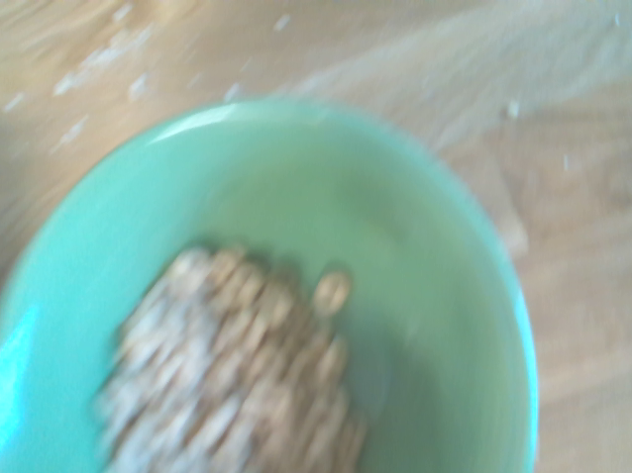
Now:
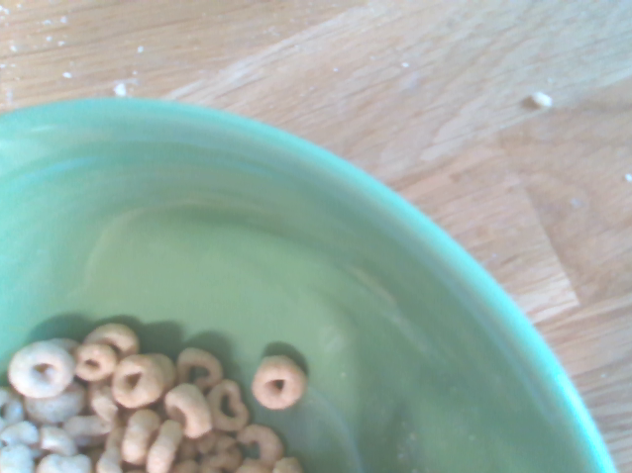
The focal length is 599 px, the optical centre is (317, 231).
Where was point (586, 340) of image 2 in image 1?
[533, 268]
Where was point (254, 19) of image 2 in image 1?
[321, 48]
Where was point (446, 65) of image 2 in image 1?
[451, 86]
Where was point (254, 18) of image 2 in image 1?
[321, 47]
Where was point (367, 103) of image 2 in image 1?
[396, 109]
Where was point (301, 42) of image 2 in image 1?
[353, 65]
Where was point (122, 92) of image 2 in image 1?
[228, 98]
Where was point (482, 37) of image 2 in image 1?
[476, 68]
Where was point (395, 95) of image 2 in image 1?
[416, 104]
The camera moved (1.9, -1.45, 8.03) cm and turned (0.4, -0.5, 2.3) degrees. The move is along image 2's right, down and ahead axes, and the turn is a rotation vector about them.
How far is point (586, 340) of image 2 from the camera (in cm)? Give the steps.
Match in image 1: (533, 268)
Lens distortion: small
With the camera's turn undone = (533, 268) rotated by (-0.4, 0.5, -2.3) degrees = (540, 263)
Shift in y = 263 - 340 = -77 px
Pixels from centre = 263 - 231 = 32 px
Depth = (focal length * move down - pixels from centre * move ahead) / shift = (599 * (-1.45) - 32 * 8.03) / (-77) = (-868.55 - 256.96) / (-77) = -1125.51 / (-77) = 14.6 cm
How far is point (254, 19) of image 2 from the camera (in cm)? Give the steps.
Match in image 1: (321, 48)
Lens distortion: small
With the camera's turn undone = (321, 48) rotated by (-0.4, 0.5, -2.3) degrees = (319, 52)
Shift in x = 319 - 254 = 65 px
Pixels from centre = 319 - 317 = 2 px
Depth = (focal length * move right - pixels from centre * move ahead) / shift = (599 * 1.9 - 2 * 8.03) / 65 = (1138.1 - 16.06) / 65 = 1122.04 / 65 = 17.3 cm
